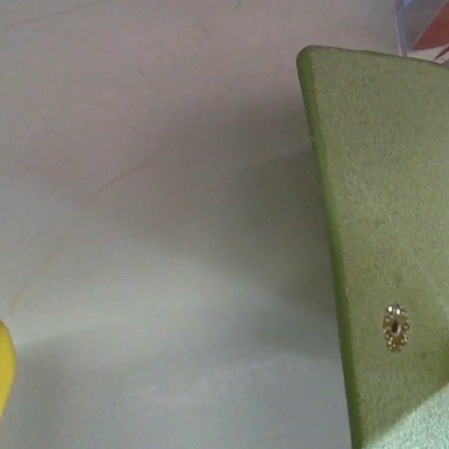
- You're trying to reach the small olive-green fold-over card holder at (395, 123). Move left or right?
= right
